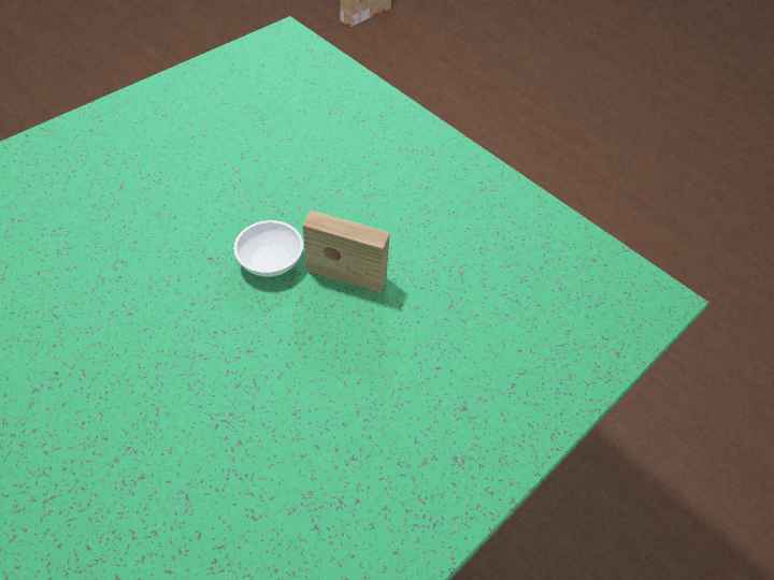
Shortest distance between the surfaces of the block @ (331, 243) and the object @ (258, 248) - 0.6 cm
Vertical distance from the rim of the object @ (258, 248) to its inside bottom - 2.5 cm
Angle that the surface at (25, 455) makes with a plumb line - 90°
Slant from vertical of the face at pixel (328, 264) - 1°
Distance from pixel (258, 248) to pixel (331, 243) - 12.3 cm
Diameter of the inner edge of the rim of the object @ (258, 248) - 7.8 cm
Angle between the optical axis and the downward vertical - 37°
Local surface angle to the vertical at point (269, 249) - 88°
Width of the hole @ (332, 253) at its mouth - 2.3 cm
